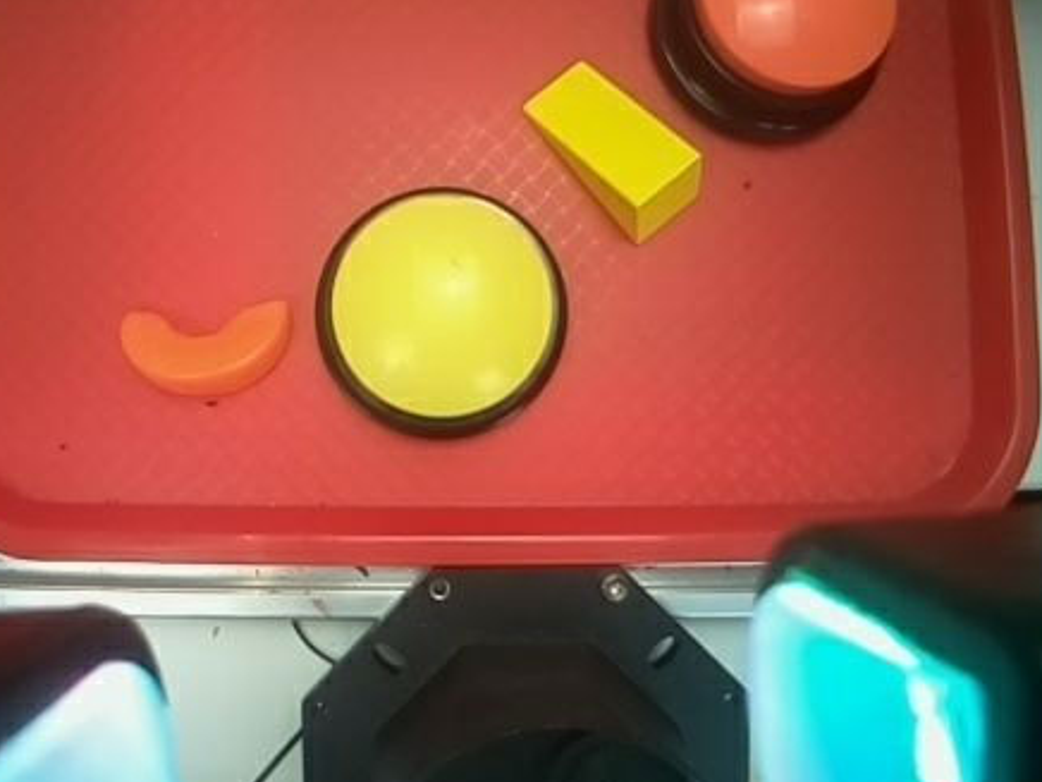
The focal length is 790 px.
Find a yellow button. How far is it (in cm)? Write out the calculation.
Pixel: (443, 316)
Edge pixels: (355, 225), (529, 399)
Span in pixels = √((529 - 355)² + (399 - 225)²) = 246 px
Actual span ≈ 7.9 cm
Distance from the camera = focal length × actual span / span in pixels = 790 × 7.9 / 246 = 25.4 cm
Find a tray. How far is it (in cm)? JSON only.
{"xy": [225, 17], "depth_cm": 28.7}
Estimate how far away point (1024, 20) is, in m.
0.298
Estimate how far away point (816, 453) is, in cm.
28.4
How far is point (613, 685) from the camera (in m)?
0.243
